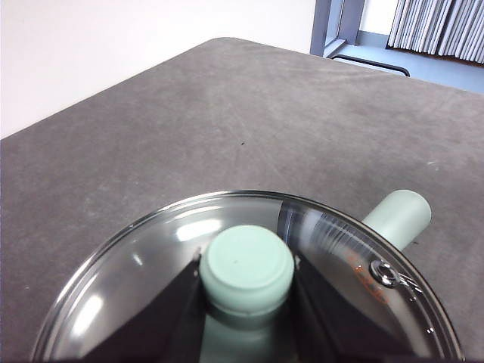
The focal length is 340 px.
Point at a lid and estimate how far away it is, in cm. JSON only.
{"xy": [128, 271], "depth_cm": 16.4}
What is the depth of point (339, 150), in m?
0.48
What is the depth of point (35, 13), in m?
0.46
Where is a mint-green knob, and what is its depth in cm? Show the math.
Position in the image: (246, 264)
Edge pixels: (201, 265), (292, 276)
Size in pixels = √((292 − 201)² + (276 − 265)²) = 92 px
Real size ≈ 2.7 cm
Distance from the camera = focal length × real size / size in pixels = 340 × 2.7 / 92 = 10.0 cm
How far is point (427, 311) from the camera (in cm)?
14.7
